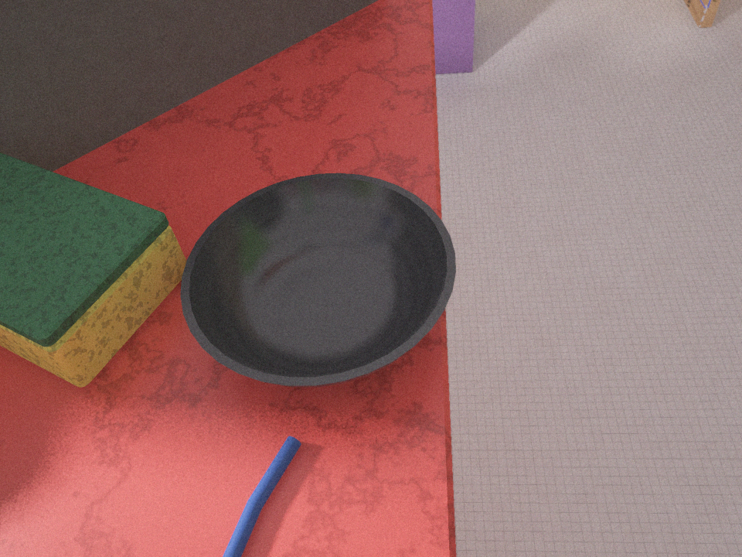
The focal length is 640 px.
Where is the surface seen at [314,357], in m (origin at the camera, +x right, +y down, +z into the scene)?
(-0.019, 0.028, 0.223)

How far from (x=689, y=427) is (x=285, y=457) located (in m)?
0.947

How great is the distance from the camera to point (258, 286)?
0.244 m

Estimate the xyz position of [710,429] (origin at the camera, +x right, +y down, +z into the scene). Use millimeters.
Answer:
(515, 229, 973)

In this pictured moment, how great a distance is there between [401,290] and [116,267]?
0.100 meters

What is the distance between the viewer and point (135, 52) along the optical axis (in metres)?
0.304

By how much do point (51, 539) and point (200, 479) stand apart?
0.153 feet

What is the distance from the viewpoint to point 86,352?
0.221 metres

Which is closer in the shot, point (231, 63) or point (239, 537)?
point (239, 537)

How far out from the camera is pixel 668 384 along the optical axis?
102.8 cm

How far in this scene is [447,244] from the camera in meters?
0.222

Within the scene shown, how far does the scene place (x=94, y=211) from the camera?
0.239 metres

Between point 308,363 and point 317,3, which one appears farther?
point 317,3

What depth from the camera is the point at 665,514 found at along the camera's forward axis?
35.45 inches

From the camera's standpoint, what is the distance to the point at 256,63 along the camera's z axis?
0.353 metres

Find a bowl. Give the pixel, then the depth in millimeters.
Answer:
(318, 279), 246 millimeters

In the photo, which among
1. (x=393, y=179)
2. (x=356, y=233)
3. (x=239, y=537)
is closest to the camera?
(x=239, y=537)

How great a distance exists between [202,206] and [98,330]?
82 millimetres
